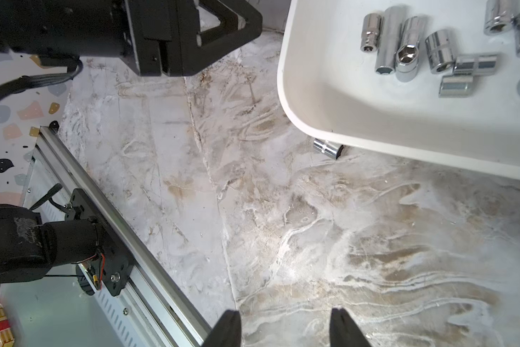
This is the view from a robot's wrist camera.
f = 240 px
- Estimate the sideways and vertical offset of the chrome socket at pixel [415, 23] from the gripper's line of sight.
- 10.5 centimetres to the right, then 11.2 centimetres up.
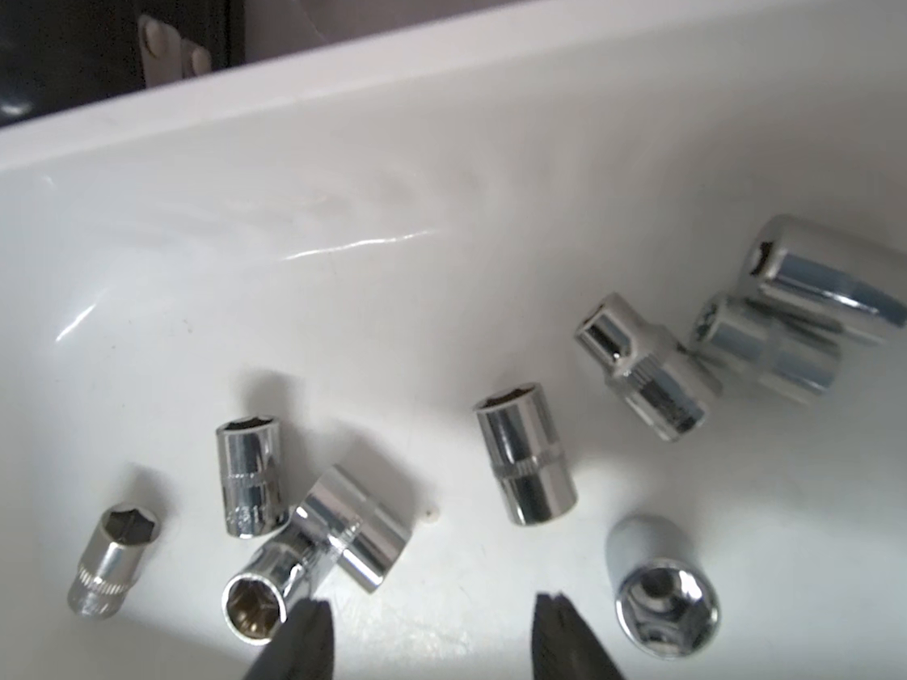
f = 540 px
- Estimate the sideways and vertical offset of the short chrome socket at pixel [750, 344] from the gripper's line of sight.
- 6.3 centimetres to the right, then 3.4 centimetres up.
